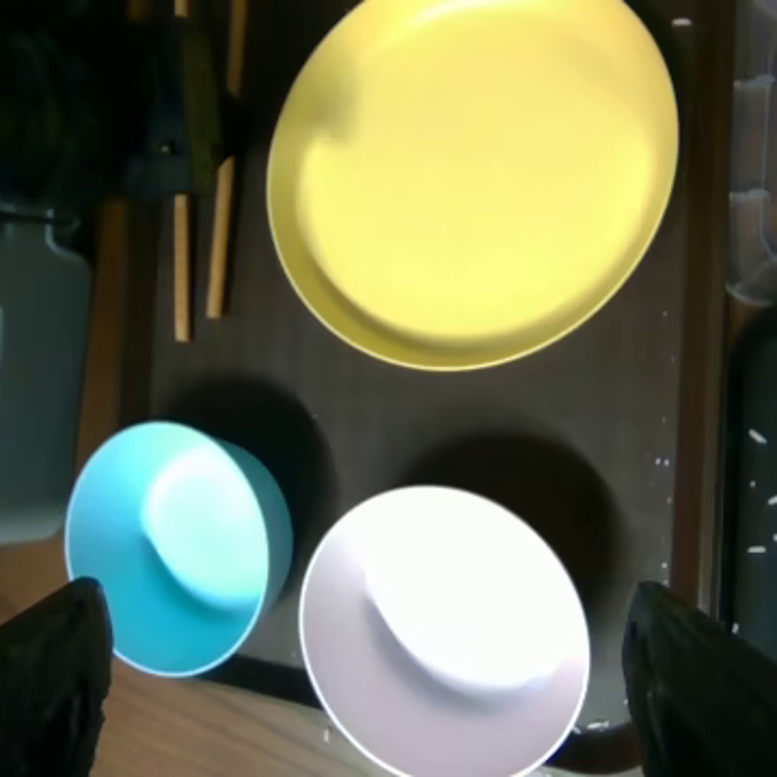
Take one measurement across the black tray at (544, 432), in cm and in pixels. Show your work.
Actual size ≈ 28.7 cm
Edge pixels: (127, 367), (677, 396)
Apparent size = √((677 - 127)² + (396 - 367)²) = 551 px
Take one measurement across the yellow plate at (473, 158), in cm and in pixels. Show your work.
Actual size ≈ 18.6 cm
Edge pixels: (268, 184), (672, 184)
Apparent size = 672 - 268 = 404 px
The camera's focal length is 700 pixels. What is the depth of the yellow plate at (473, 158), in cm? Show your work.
Depth = focal length · actual size / apparent size = 700 · 18.6 / 404 = 32.2 cm
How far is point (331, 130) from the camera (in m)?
0.352
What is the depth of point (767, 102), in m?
0.278
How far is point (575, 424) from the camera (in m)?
0.306
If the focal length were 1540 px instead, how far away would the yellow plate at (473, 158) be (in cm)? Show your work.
Depth = focal length · actual size / apparent size = 1540 · 18.6 / 404 = 70.9 cm
